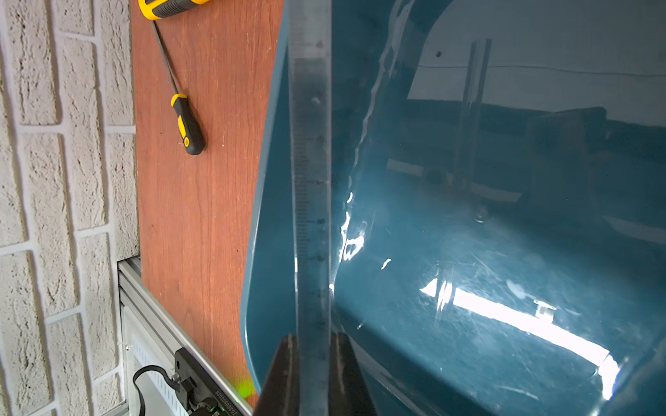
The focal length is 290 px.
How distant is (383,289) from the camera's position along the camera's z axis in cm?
17.3

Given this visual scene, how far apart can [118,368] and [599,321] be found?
68.5 cm

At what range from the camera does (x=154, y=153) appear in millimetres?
332

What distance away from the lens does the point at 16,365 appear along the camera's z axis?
1.316ft

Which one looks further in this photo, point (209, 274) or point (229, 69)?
point (209, 274)

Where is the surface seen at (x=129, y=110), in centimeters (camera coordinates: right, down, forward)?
(-30.6, -13.6, 41.0)

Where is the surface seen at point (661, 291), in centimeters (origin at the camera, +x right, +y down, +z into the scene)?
(11.5, 2.7, 11.0)

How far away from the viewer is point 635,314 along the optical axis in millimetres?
115

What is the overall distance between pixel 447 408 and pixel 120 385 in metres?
0.631

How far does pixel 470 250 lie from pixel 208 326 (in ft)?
0.933

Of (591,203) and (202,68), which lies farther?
(202,68)

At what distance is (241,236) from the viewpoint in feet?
0.833

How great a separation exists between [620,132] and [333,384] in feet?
0.420

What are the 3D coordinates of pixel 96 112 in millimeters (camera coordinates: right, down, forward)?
(-333, -126, 382)

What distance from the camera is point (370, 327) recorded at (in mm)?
184

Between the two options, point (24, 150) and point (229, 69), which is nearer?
point (229, 69)

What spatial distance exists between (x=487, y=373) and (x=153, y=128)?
37.4 centimetres

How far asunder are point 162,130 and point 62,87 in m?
0.172

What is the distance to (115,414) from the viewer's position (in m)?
0.543

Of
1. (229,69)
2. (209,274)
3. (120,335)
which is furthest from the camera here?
(120,335)

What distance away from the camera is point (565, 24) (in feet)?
0.365

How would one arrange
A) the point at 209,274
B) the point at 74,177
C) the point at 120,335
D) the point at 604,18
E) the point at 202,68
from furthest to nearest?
1. the point at 120,335
2. the point at 74,177
3. the point at 209,274
4. the point at 202,68
5. the point at 604,18

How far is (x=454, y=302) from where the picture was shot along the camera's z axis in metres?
0.152
